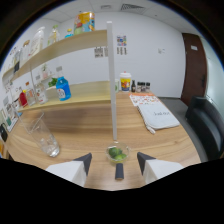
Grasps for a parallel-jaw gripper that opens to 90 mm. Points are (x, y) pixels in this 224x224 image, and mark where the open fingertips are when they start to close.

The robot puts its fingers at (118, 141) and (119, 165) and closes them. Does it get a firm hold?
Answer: No

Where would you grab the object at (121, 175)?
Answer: [[102, 155], [132, 162]]

